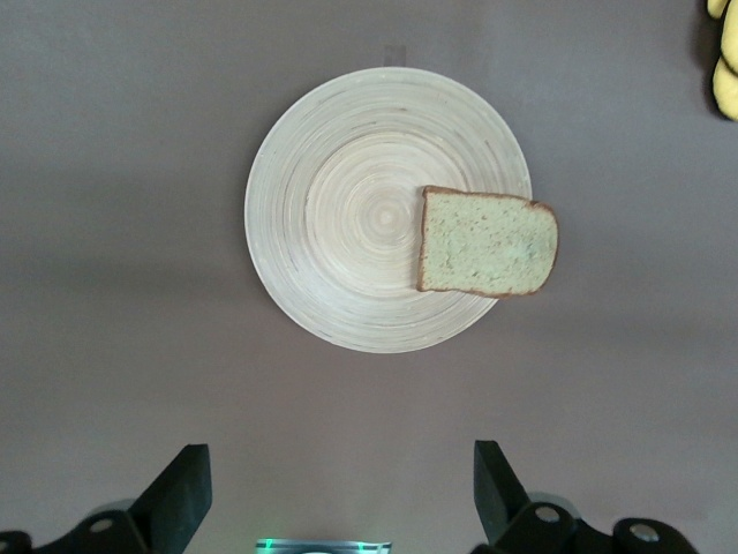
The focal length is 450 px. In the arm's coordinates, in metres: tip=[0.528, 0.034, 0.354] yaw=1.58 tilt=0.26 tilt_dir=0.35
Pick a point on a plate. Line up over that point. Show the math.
Plate: at (346, 231)
Going straight down, the gripper lands at: (333, 233)
Gap right in the image ≈ 0.015 m
Gap up in the image ≈ 0.002 m
Image right, in the arm's axes = (cos(yaw), sin(yaw)) = (cos(1.58), sin(1.58)) = (-0.009, 1.000)
Image up, in the arm's axes = (-sin(yaw), cos(yaw)) = (-1.000, -0.009)
Move = gap right × image right + gap up × image up = 0.015 × (-0.009, 1.000) + 0.002 × (-1.000, -0.009) = (-0.002, 0.015) m
Target = tip + move = (0.528, 0.034) + (-0.002, 0.015) = (0.526, 0.049) m
Length of the move = √((-0.002)² + 0.015²) = 0.015 m
Already lined up (within 0.02 m)? 0.015 < 0.02, so yes
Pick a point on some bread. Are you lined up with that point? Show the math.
Bread: at (484, 242)
Going straight down, the gripper lands at: (333, 233)
Gap right in the image ≈ 0.160 m
Gap up in the image ≈ -0.007 m
Image right, in the arm's axes = (cos(yaw), sin(yaw)) = (cos(1.58), sin(1.58)) = (-0.009, 1.000)
Image up, in the arm's axes = (-sin(yaw), cos(yaw)) = (-1.000, -0.009)
Move = gap right × image right + gap up × image up = 0.160 × (-0.009, 1.000) + (-0.007) × (-1.000, -0.009) = (0.006, 0.160) m
Target = tip + move = (0.528, 0.034) + (0.006, 0.160) = (0.534, 0.194) m
Length of the move = √(0.006² + 0.160²) = 0.160 m
Lined up (within 0.02 m)? 0.160 ≥ 0.02, so no
